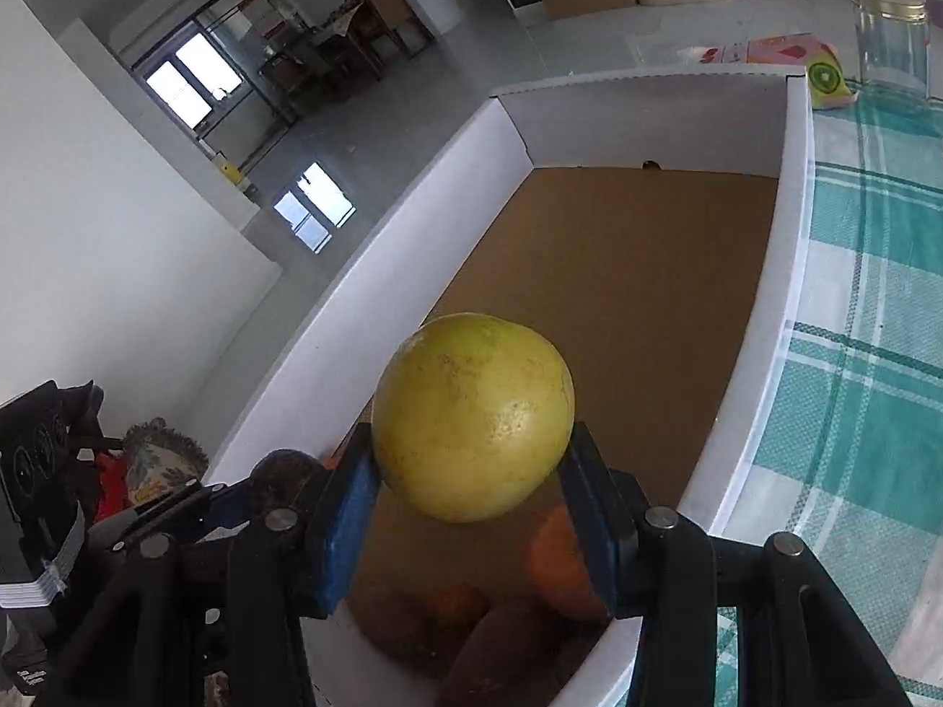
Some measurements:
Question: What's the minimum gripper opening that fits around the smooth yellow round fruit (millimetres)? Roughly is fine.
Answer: 45 mm

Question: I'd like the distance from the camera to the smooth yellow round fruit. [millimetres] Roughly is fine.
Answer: 90 mm

